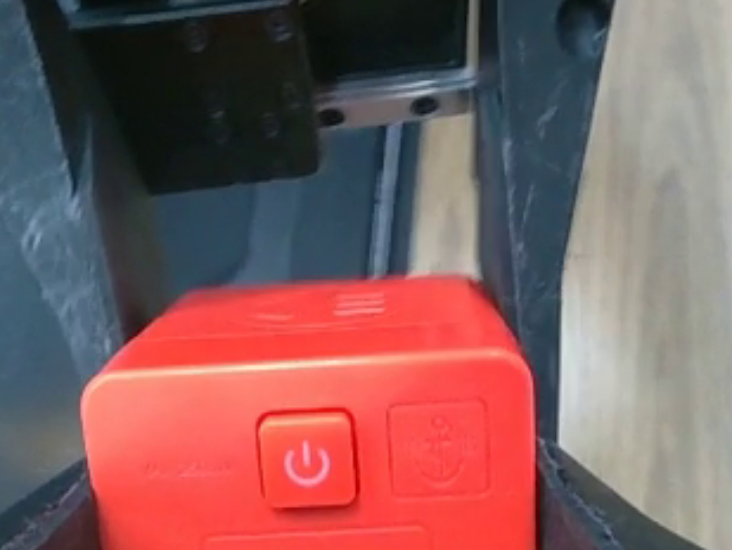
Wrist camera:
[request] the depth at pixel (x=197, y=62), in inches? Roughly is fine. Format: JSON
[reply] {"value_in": 7}
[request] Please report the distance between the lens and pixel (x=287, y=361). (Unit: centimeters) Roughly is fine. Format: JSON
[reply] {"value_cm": 12}
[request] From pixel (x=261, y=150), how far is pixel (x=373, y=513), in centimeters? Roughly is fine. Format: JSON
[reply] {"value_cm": 9}
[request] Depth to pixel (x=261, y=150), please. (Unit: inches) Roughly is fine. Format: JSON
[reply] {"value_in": 8}
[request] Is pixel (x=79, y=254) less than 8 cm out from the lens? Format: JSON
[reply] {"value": false}
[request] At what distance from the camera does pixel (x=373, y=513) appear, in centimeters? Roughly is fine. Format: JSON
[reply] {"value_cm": 12}
